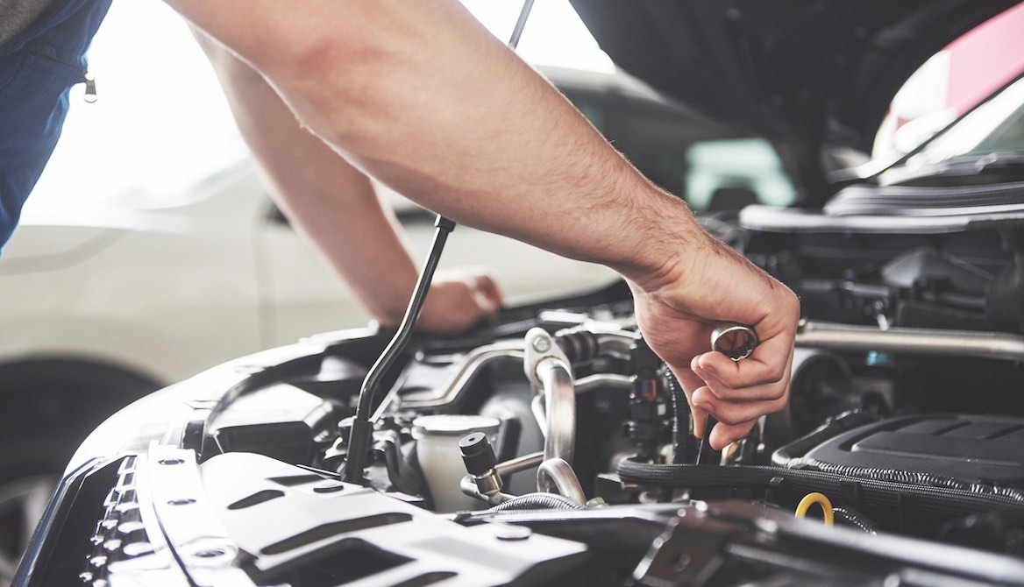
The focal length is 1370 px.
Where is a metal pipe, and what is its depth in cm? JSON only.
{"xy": [456, 378], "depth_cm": 115.5}
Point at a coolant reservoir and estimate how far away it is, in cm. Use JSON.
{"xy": [447, 456], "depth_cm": 103.9}
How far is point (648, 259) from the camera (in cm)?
89.7
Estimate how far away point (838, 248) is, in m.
1.44
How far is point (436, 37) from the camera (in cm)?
81.3
